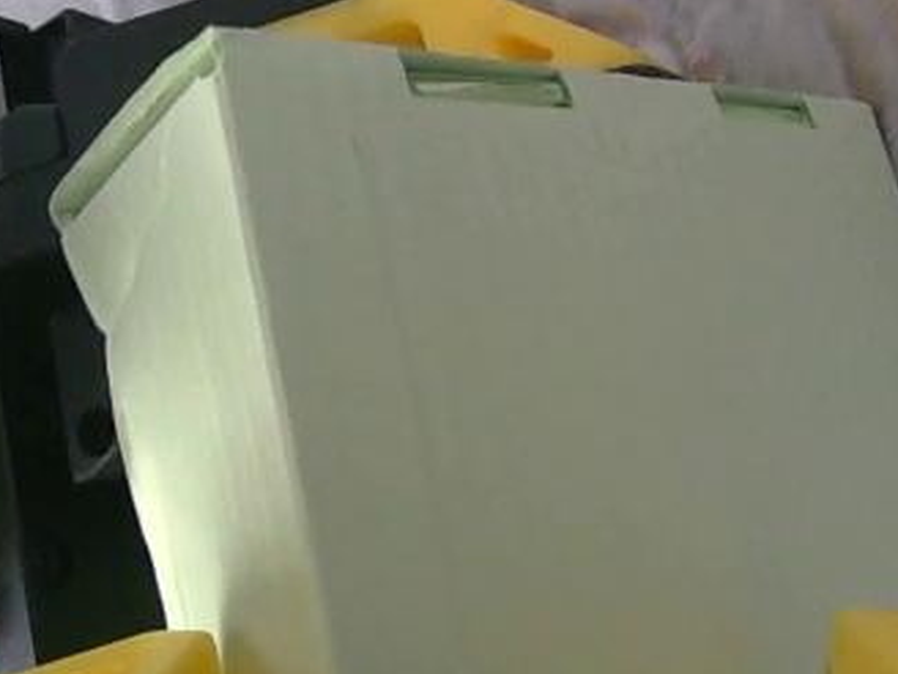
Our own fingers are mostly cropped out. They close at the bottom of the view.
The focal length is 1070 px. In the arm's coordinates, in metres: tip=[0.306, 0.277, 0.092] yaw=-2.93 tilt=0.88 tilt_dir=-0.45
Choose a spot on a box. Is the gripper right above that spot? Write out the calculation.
Box: pixel (562, 480)
Where the gripper would land: (522, 666)
Error right in the image ≈ 0.002 m
Error up in the image ≈ 0.016 m
Image right, in the arm's axes = (cos(yaw), sin(yaw)) = (cos(-2.93), sin(-2.93)) = (-0.978, -0.210)
Image up, in the arm's axes = (-sin(yaw), cos(yaw)) = (0.210, -0.978)
Move = error right × image right + error up × image up = 0.002 × (-0.978, -0.210) + 0.016 × (0.210, -0.978) = (0.001, -0.016) m
Target = tip + move = (0.306, 0.277) + (0.001, -0.016) = (0.307, 0.261) m
Length of the move = √(0.001² + (-0.016)²) = 0.016 m
Lined up (within 0.02 m)? 0.016 < 0.02, so yes
